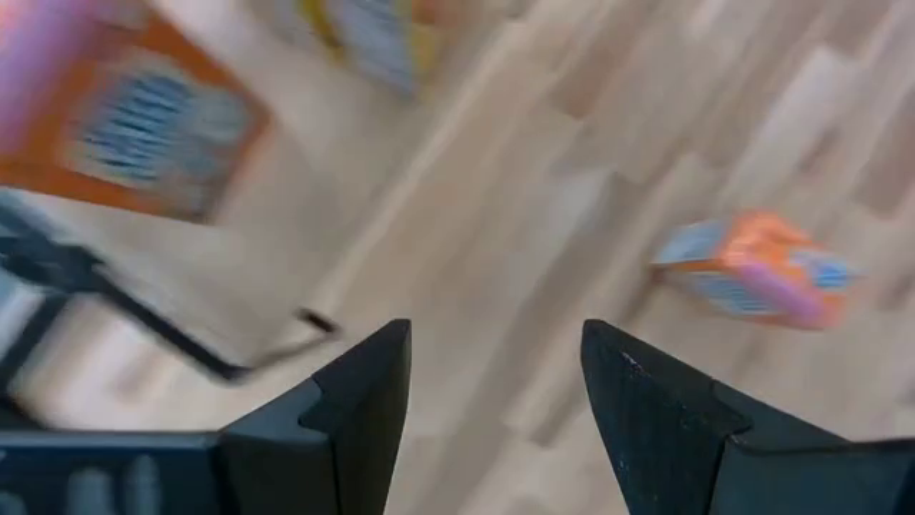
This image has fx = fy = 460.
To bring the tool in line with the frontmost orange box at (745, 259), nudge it right.
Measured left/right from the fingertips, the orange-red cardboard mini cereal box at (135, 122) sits 13 centimeters left.
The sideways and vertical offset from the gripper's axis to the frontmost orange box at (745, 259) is 16 centimeters right and 4 centimeters down.
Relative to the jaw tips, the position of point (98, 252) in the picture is higher.
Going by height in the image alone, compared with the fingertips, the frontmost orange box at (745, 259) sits higher.
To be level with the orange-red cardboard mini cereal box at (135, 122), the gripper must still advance 8 centimeters.
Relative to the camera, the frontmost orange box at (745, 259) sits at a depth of 27 centimeters.
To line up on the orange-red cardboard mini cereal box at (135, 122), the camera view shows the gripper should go up.
